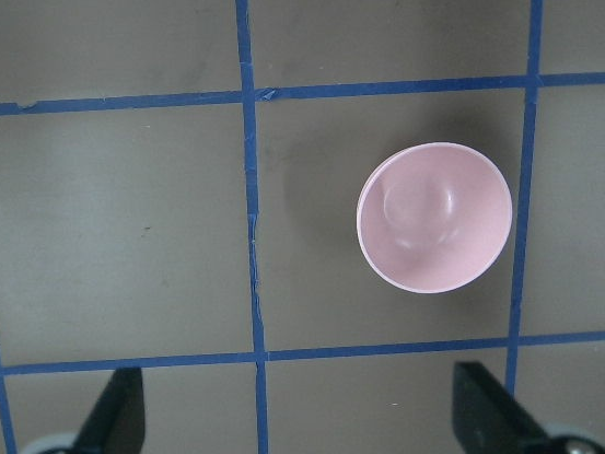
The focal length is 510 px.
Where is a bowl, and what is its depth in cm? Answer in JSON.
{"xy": [435, 205], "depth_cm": 43.5}
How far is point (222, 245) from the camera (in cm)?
44.5
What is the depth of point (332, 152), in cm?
42.9
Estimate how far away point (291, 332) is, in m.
0.47
